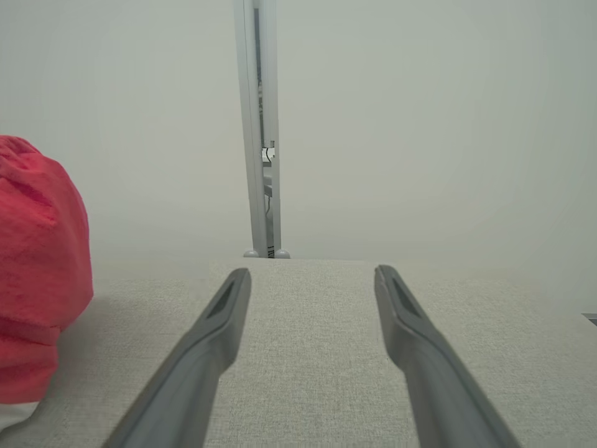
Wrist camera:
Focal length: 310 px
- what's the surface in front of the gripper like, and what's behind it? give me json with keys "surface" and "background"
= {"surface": "flat, light grey, finely textured", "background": "plain pale panels with a narrow gap between them"}
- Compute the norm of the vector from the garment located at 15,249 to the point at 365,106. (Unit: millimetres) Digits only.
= 588
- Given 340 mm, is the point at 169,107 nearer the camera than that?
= No
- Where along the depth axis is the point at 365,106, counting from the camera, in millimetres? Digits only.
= 616
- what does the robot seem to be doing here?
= maybe handling some fabric, though its gripper is open and empty
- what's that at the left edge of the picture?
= it's a bunched-up piece of bright red fabric, with a bit of white at the bottom.
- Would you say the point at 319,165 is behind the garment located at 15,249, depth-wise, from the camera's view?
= Yes
